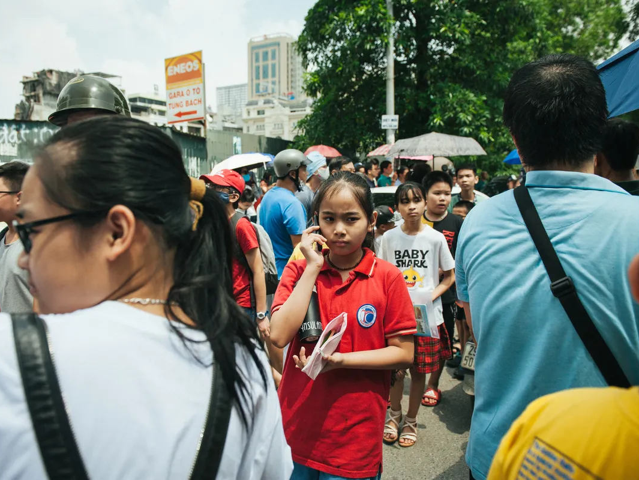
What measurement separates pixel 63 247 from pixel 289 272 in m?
1.36

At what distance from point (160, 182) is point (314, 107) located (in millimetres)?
16163

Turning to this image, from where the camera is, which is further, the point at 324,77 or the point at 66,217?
the point at 324,77

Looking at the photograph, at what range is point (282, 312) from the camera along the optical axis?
1982 millimetres

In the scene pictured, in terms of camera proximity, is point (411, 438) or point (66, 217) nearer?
point (66, 217)

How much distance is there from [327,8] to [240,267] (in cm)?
1369

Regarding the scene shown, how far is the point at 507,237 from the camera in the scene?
157cm

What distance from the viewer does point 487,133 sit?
1447 centimetres

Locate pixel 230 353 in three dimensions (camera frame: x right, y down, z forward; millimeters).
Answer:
(-177, 225, 966)

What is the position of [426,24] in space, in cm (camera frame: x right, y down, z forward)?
(323, -650, 1489)

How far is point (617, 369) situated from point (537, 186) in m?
0.58

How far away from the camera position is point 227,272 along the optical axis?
1.16 meters

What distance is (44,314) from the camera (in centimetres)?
89

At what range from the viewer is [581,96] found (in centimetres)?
154

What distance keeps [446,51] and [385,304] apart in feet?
49.2

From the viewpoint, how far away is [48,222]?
896 mm

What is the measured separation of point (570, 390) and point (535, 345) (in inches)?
26.5

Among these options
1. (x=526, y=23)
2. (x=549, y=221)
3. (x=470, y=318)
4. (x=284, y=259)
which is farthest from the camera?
(x=526, y=23)

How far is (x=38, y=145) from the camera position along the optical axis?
3.22 feet

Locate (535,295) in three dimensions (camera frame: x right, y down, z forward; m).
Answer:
(0.64, 0.16, 1.47)

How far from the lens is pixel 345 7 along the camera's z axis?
1465 cm

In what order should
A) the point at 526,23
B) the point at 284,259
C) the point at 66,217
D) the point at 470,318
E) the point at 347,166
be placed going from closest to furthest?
the point at 66,217, the point at 470,318, the point at 284,259, the point at 347,166, the point at 526,23

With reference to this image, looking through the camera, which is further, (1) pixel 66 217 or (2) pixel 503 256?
(2) pixel 503 256
